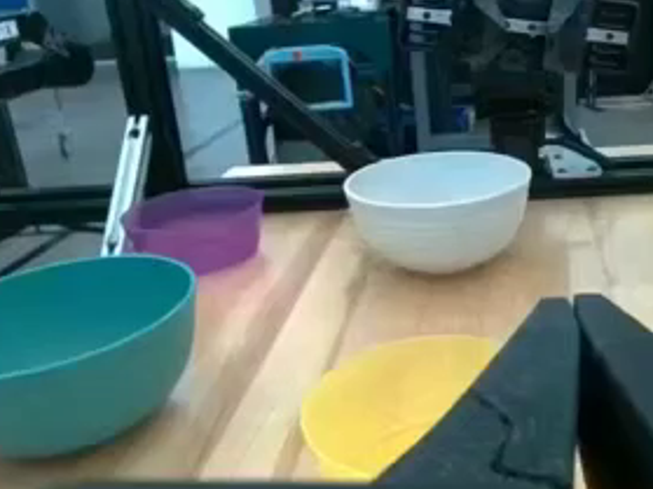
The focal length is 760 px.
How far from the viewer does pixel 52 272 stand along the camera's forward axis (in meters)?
0.522

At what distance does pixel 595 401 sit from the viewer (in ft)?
0.267

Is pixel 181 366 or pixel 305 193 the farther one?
pixel 305 193

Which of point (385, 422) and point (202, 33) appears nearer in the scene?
point (385, 422)

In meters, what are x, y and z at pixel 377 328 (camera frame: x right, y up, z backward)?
(0.037, -0.058, -0.530)

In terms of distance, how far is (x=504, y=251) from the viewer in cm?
62.4

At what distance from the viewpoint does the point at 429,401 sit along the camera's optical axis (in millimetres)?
407

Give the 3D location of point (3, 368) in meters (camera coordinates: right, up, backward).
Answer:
(-0.182, -0.071, -0.493)

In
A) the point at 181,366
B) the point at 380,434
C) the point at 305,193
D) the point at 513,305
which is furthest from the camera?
the point at 305,193

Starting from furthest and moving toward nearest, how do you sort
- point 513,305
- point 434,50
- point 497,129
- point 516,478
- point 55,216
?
point 55,216 > point 497,129 > point 434,50 > point 513,305 > point 516,478

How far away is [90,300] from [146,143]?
285mm

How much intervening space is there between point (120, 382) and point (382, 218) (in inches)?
9.02

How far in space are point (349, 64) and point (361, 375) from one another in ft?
8.053

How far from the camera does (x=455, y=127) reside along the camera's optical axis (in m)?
2.972

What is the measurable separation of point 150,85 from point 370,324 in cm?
36.6

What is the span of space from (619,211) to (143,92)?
46.8 centimetres

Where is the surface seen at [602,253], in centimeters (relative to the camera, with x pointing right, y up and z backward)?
(22.4, -0.9, -58.9)

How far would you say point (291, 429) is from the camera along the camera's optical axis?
435 millimetres

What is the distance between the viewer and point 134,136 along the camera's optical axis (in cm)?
76.9

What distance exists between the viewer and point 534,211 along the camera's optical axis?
70.6 cm

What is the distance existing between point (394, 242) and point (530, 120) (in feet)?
0.750

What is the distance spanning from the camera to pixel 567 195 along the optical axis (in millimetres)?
732

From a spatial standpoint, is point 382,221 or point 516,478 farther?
point 382,221
